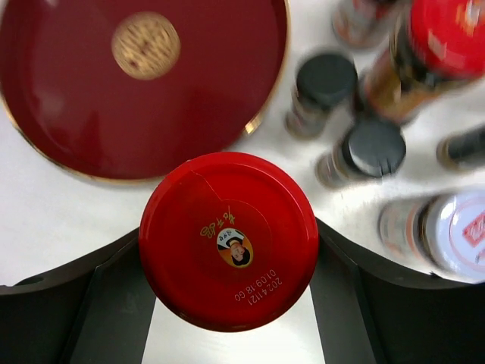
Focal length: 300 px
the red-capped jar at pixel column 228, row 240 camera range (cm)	10.9
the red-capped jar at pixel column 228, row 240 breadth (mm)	63
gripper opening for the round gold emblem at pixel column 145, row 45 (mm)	71
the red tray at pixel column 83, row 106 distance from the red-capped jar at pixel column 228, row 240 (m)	0.280
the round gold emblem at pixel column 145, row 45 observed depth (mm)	316
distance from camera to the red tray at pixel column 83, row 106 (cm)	31.2
